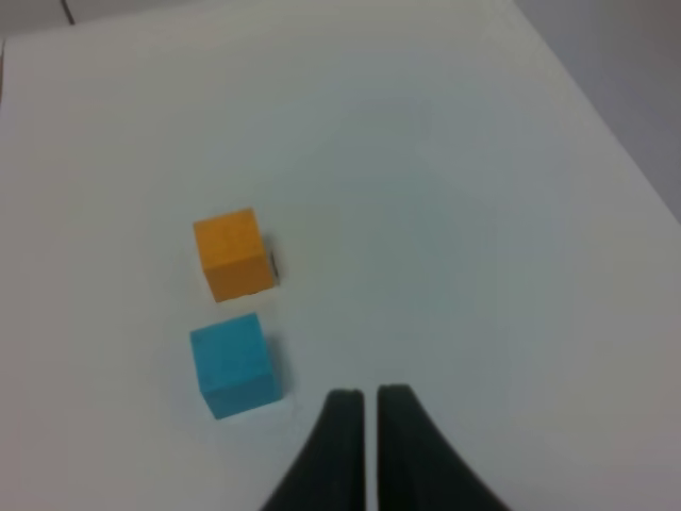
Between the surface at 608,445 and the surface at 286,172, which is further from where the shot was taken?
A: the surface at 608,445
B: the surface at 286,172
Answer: B
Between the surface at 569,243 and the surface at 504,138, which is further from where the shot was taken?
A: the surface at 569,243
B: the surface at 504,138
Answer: B
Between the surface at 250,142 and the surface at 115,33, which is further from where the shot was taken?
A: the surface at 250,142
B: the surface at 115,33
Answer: B
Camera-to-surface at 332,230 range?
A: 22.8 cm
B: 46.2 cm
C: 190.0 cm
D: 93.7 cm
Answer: B
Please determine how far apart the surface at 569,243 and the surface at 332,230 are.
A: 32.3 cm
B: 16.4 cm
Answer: B
